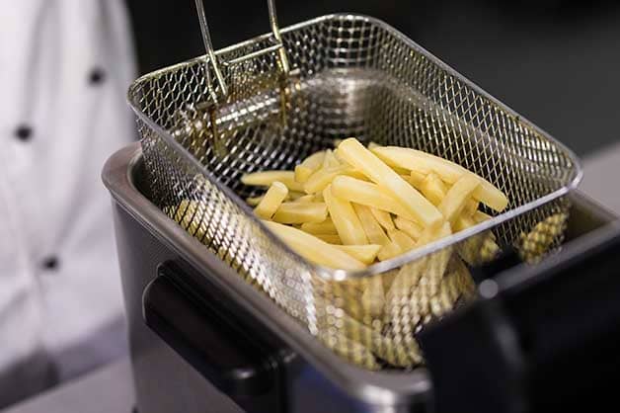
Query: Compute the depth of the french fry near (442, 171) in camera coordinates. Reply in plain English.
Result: Close to 82.0 centimetres.
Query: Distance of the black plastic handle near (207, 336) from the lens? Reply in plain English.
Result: 75.4 centimetres or so.
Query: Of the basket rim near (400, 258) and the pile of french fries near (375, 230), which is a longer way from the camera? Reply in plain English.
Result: The pile of french fries is farther.
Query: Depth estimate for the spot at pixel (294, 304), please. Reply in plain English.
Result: That's 73.2 centimetres.
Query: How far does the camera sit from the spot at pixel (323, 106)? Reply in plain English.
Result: 93.5 centimetres, roughly.
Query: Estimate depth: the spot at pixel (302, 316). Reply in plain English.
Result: The spot at pixel (302, 316) sits about 73.1 centimetres away.
